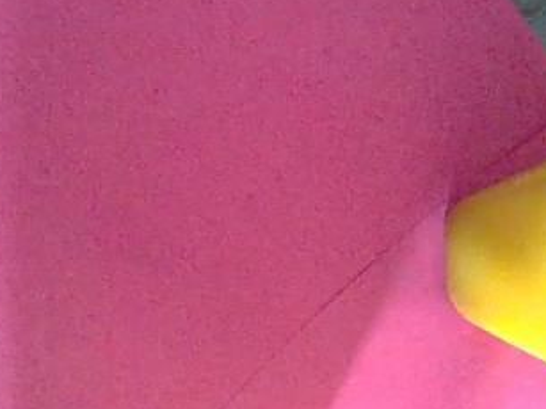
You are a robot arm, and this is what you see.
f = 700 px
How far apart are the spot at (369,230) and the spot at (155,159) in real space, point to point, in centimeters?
3.2
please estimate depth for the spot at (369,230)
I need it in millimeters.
93
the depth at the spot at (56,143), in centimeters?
6.7
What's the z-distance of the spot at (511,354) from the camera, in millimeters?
106
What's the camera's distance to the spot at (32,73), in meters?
0.066
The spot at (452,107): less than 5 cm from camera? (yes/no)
no
